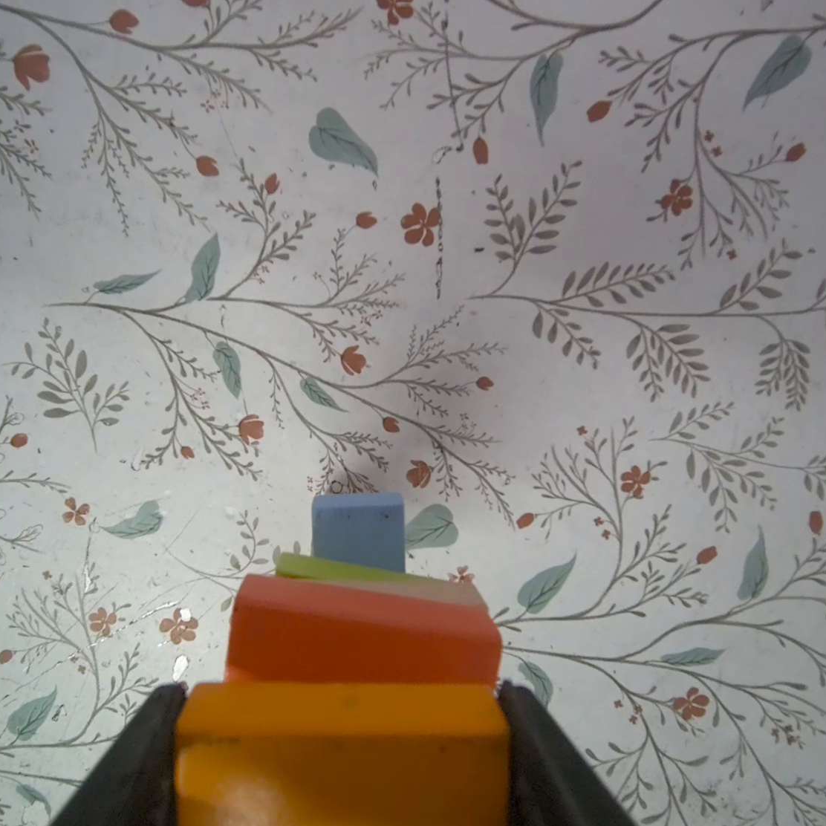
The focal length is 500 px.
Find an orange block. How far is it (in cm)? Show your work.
Pixel: (336, 786)
Edges: (176, 784), (508, 784)
Size in pixels = 508 − 176 = 332 px
Real size ≈ 5.2 cm
Distance = focal length × real size / size in pixels = 500 × 5.2 / 332 = 7.8 cm
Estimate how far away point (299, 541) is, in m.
0.227
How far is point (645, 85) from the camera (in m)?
0.205
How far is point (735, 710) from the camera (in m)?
0.236
